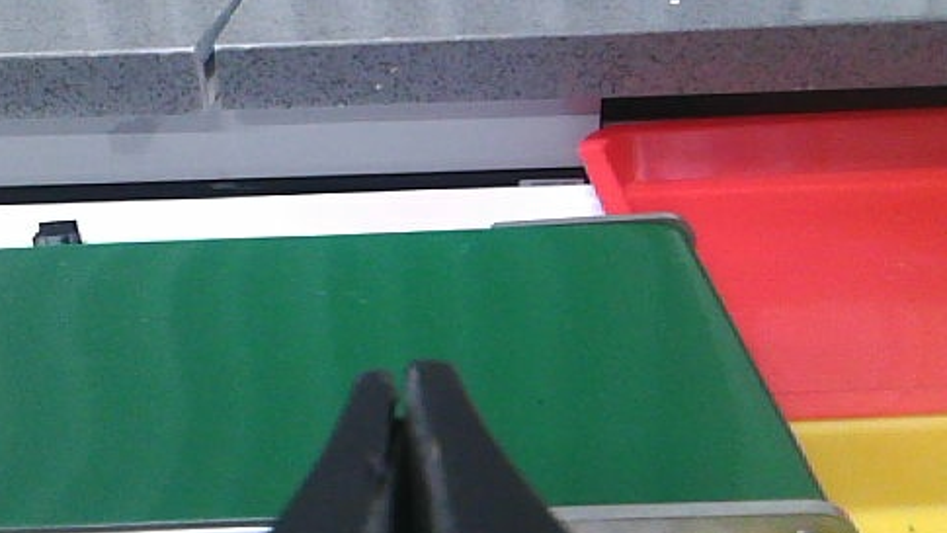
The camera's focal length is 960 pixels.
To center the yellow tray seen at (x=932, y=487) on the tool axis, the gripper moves 180 millimetres right and 145 millimetres down.
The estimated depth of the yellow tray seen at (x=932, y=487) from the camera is 333 millimetres.
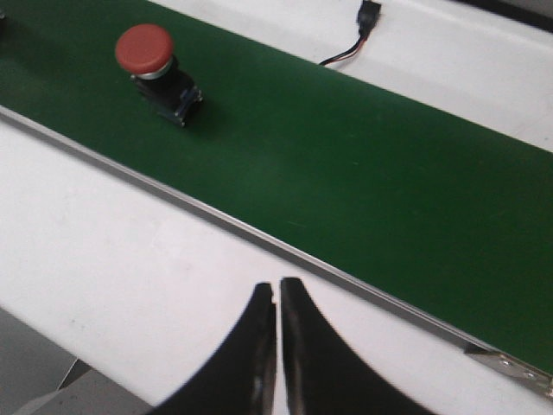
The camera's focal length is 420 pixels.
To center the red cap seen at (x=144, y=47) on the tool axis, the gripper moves 85 millimetres left and 65 millimetres up.
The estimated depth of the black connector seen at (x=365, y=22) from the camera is 426 millimetres.
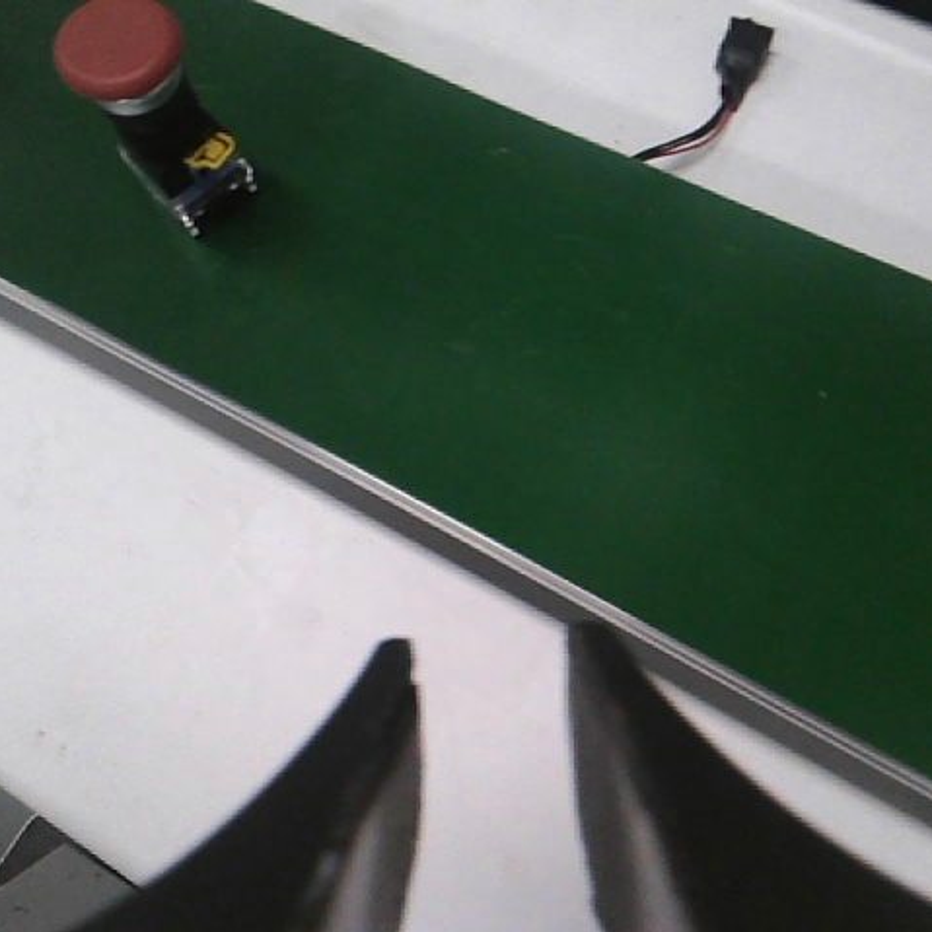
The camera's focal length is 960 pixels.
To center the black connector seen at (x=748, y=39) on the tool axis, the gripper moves 110 millimetres right and 88 millimetres up.
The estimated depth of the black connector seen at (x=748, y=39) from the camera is 423 millimetres.
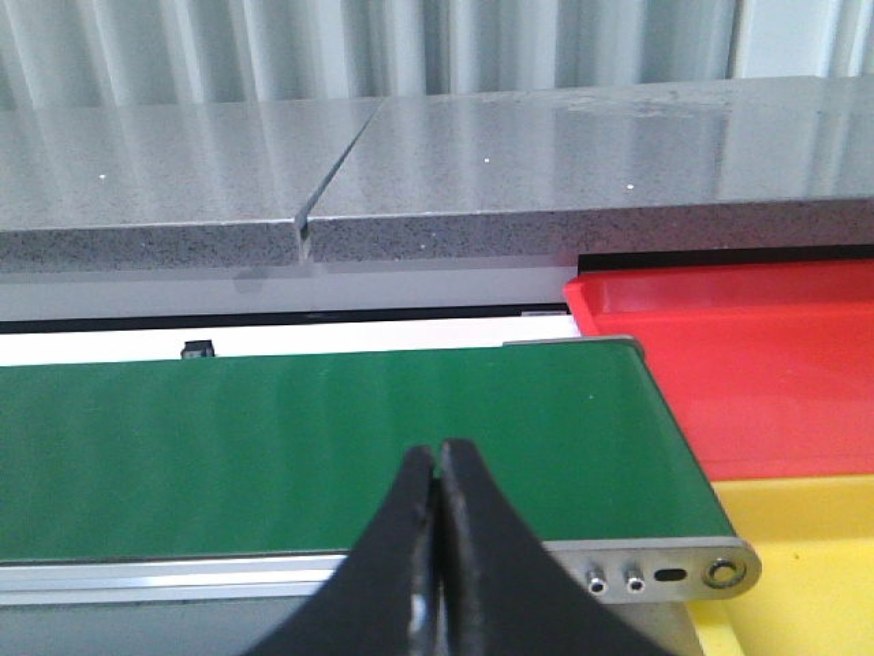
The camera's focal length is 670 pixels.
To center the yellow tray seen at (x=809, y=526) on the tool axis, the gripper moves 180 millimetres right and 144 millimetres down.
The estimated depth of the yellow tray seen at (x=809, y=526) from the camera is 333 millimetres.
